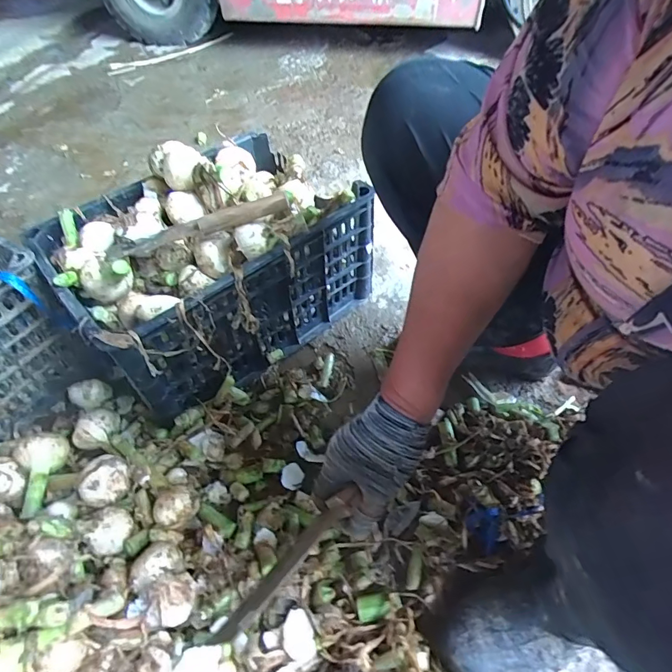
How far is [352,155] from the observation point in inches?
45.90

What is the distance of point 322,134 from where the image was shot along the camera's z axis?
1.28 m

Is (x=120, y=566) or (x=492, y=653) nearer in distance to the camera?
(x=492, y=653)

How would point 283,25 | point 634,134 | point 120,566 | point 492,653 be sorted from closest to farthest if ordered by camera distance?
point 634,134 < point 492,653 < point 120,566 < point 283,25

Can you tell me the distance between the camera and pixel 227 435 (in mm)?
628

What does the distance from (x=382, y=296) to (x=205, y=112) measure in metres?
1.10

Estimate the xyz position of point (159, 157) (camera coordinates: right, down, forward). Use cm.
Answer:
(-26.2, -26.6, 63.0)

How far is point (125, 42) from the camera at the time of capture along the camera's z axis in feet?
6.10

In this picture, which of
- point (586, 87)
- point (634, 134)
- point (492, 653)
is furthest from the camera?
point (492, 653)

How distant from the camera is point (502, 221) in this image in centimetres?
32.5

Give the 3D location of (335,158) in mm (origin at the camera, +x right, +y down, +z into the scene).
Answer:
(-2, -491, 1171)

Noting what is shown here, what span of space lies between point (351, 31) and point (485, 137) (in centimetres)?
190.1

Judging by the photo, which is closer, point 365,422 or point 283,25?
point 365,422

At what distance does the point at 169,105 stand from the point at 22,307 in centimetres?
120.3

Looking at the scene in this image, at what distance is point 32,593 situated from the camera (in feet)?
1.23

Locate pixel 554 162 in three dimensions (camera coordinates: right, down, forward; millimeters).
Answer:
(139, -110, 270)

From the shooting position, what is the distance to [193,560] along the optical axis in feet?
1.65

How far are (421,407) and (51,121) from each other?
166.6cm

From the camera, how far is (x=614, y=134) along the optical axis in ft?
0.67

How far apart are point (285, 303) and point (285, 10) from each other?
5.035 feet

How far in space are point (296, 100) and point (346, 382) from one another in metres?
1.17

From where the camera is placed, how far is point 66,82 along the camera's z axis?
5.585ft

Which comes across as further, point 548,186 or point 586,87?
point 548,186
